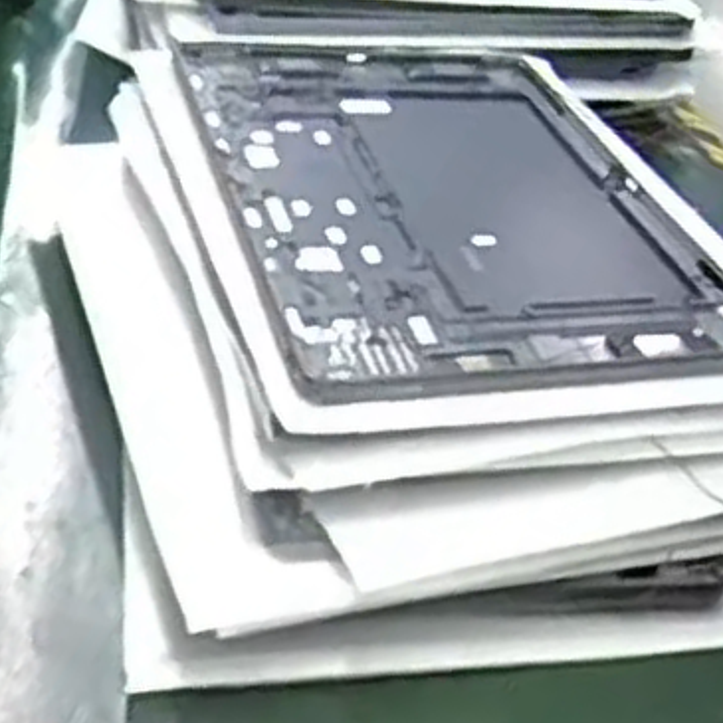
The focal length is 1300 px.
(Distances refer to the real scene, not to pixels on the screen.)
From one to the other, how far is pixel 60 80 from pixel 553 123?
23.2 cm

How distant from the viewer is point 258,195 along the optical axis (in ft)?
1.557

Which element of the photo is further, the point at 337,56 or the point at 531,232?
the point at 337,56

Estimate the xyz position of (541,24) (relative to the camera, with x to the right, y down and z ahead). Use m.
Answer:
(0.090, -0.170, 0.638)

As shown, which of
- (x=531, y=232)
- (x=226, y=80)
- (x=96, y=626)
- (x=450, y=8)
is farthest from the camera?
(x=450, y=8)

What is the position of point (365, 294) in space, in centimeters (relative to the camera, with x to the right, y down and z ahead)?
(0.2, -2.2, 42.7)

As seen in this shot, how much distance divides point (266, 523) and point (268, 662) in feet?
0.123

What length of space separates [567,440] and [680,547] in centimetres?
4.9

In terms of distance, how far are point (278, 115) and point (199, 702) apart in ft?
0.845

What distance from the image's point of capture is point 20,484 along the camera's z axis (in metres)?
0.412

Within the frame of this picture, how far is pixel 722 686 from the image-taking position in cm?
38.3

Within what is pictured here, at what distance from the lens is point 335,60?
1.900 ft

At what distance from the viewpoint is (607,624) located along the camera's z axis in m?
0.390

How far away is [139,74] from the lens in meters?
0.562

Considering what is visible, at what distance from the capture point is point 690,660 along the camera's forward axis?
0.387 meters

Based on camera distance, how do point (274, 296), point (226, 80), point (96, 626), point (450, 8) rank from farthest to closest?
1. point (450, 8)
2. point (226, 80)
3. point (274, 296)
4. point (96, 626)

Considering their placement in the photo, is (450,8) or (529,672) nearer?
(529,672)

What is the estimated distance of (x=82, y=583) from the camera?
38.3 cm

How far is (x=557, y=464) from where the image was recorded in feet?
1.282

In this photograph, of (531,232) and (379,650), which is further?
(531,232)

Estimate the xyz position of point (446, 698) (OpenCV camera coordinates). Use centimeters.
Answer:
(2.4, 9.4, 37.0)

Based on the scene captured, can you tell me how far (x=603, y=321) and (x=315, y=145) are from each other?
0.499ft

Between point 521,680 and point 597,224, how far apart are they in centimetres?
19.2
